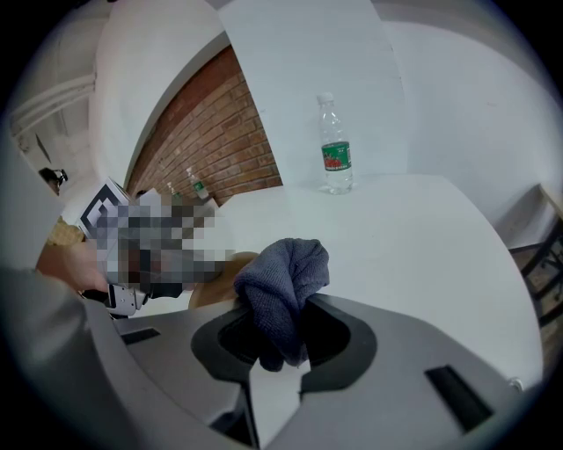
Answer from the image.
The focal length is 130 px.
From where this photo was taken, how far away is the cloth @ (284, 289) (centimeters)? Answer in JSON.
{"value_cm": 8.2}
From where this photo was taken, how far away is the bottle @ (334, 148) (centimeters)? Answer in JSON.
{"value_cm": 24.4}
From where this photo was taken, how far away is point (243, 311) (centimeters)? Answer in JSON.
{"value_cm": 7.0}
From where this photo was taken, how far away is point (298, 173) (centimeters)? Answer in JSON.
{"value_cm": 42.2}
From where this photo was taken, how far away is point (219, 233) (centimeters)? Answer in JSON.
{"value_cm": 34.9}
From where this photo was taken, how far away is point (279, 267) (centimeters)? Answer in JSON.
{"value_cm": 9.3}
